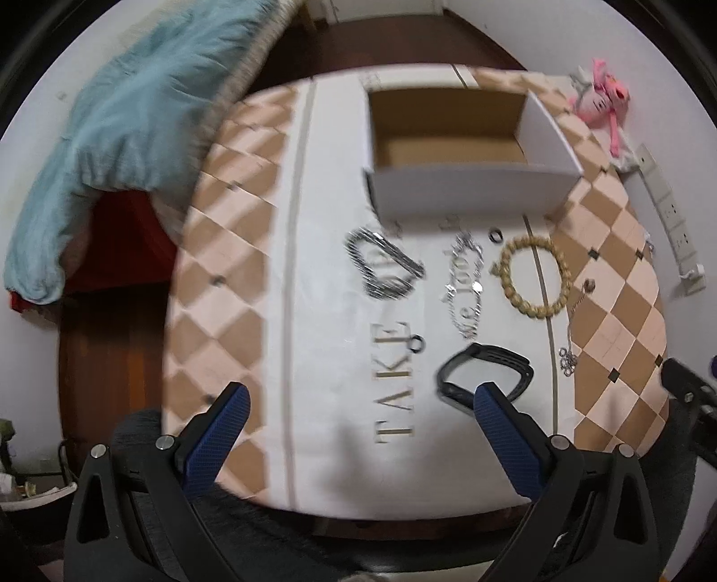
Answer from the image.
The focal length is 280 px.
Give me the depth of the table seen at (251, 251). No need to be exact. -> 25 cm
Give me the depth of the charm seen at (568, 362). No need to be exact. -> 18 cm
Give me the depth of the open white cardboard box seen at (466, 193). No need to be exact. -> 19 cm
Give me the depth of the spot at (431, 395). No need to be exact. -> 20 cm
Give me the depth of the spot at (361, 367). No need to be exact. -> 21 cm
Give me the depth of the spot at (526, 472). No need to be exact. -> 6 cm
